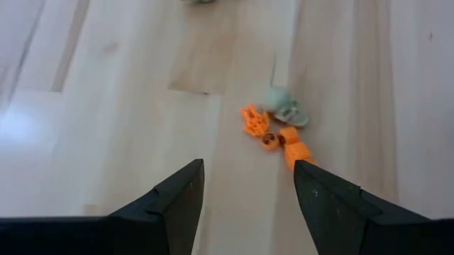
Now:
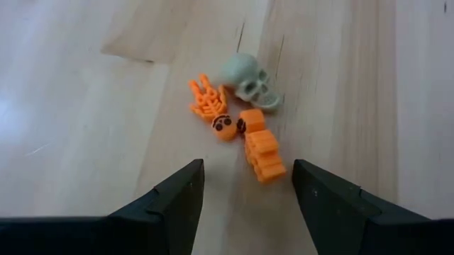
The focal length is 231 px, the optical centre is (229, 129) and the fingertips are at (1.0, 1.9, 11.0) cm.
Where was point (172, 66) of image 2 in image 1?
[223, 97]
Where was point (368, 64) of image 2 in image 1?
[372, 87]
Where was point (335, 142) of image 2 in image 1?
[351, 149]
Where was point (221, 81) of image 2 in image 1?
[265, 108]
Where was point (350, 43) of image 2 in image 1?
[357, 71]
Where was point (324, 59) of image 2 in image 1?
[338, 85]
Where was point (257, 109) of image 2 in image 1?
[292, 127]
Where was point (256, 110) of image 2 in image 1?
[291, 127]
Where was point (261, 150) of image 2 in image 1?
[299, 157]
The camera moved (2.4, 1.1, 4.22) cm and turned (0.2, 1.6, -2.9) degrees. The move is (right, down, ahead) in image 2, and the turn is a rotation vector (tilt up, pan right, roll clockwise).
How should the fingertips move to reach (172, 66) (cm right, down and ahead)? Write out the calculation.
Same point in image 1: (223, 97)
Lens distortion: small
Corrected for the turn = (223, 97) rotated by (-0.2, -1.6, 2.9) degrees = (218, 97)
Disparity in x = 218 − 172 = 46 px
Pixels from centre = 218 − 229 = -11 px
Depth = (focal length × move right − pixels from centre × move ahead) / disparity = (231 × 2.4 − (-11) × 4.22) / 46 = (554.4 − (-46.42)) / 46 = 600.82 / 46 = 13.1 cm
Right of the camera = (x − centre x) × depth / focal length = (172 − 229) × 13.1 / 231 = -3.2 cm
Down from the camera = (y − centre y) × depth / focal length = (66 − 129) × 13.1 / 231 = -3.6 cm
Offset = (right, down, depth) − fingertips = (-3.2, -3.6, 13.1) − (1.0, 1.9, 11.0) = (-4.2, -5.5, 2.1) cm
Between the fingers? no
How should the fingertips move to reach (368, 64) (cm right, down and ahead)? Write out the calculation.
Same point in image 1: (372, 87)
Lens distortion: small
Corrected for the turn = (372, 87) rotated by (-0.2, -1.6, 2.9) degrees = (365, 96)
Disparity in y = 96 − 64 = 32 px
Pixels from centre = 96 − 129 = -33 px
Depth = (focal length × move down − pixels from centre × move ahead) / disparity = (231 × 1.1 − (-33) × 4.22) / 32 = (254.1 − (-139.26)) / 32 = 393.36 / 32 = 12.3 cm
Right of the camera = (x − centre x) × depth / focal length = (368 − 229) × 12.3 / 231 = 7.4 cm
Down from the camera = (y − centre y) × depth / focal length = (64 − 129) × 12.3 / 231 = -3.5 cm
Offset = (right, down, depth) − fingertips = (7.4, -3.5, 12.3) − (1.0, 1.9, 11.0) = (6.4, -5.4, 1.3) cm
Between the fingers? no
